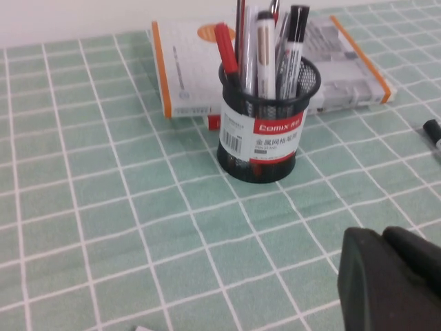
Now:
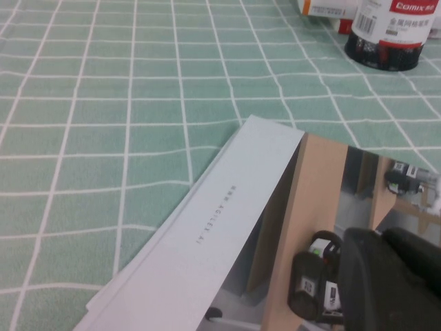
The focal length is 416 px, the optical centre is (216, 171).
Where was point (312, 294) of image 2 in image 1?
out of view
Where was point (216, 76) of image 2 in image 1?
[68, 246]
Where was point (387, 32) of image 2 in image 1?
[256, 151]
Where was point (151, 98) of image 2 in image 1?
out of view
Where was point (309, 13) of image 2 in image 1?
[172, 116]
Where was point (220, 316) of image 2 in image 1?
out of view
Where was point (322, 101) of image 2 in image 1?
[196, 259]
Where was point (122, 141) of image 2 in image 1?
out of view
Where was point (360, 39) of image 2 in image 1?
[230, 154]
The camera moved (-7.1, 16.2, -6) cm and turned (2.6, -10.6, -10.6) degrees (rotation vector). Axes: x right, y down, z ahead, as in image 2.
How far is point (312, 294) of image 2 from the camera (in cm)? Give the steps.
Match in image 1: out of view, so can't triangulate
Estimated depth ≈ 23.0 cm
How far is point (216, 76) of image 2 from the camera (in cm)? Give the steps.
Match in image 1: (68, 246)
Lens distortion: small
Without the rotation = (68, 246) rotated by (-2.6, 10.6, 10.6) degrees = (137, 241)
Parallax in y = 241 − 76 = 165 px
Pixels from centre = 241 − 171 = 70 px
Depth = (focal length × move down − pixels from centre × move ahead) / parallax = (416 × 16.2 − 70 × (-6)) / 165 = (6739.2 − (-420)) / 165 = 7159.2 / 165 = 43.4 cm
